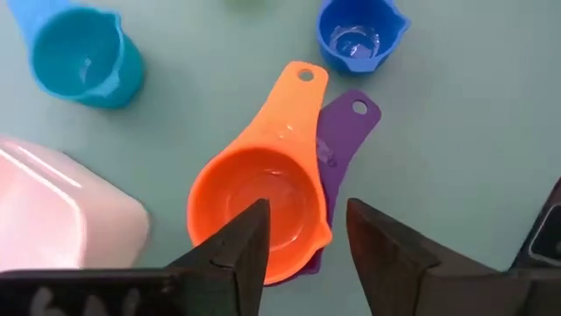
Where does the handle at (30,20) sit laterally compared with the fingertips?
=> left 199 mm
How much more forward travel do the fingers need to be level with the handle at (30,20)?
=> 136 mm
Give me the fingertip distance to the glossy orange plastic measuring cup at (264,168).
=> 61 mm
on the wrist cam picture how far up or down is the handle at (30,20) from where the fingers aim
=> up 82 mm
